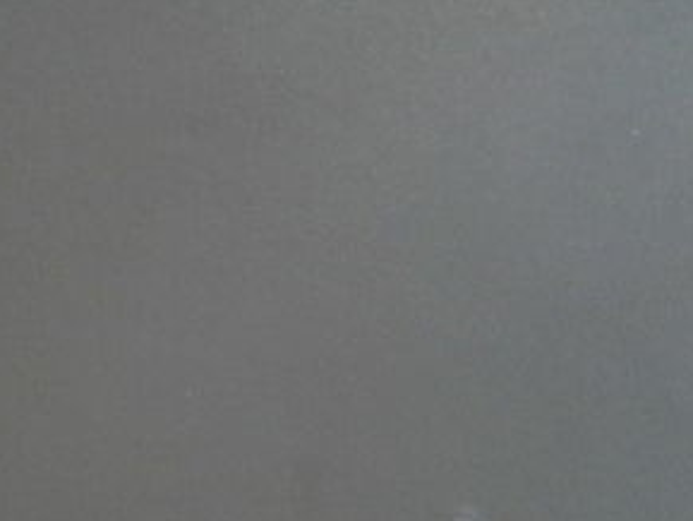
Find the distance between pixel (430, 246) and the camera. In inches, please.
9.5 inches, roughly.

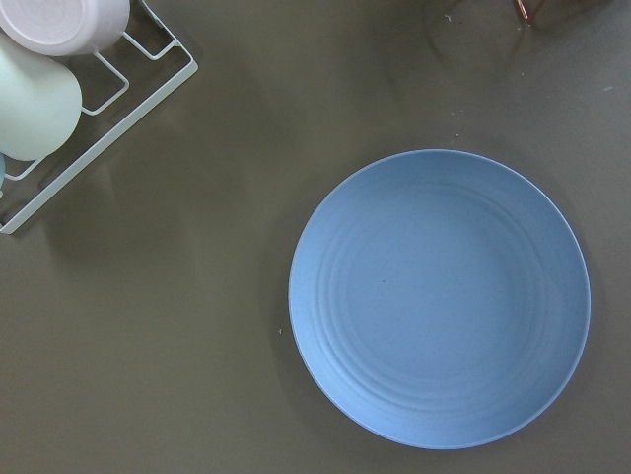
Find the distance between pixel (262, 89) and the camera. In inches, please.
16.1 inches, roughly.

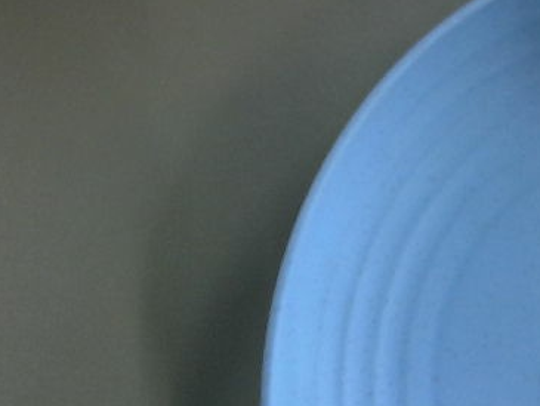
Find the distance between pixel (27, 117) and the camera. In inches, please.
7.1 inches, roughly.

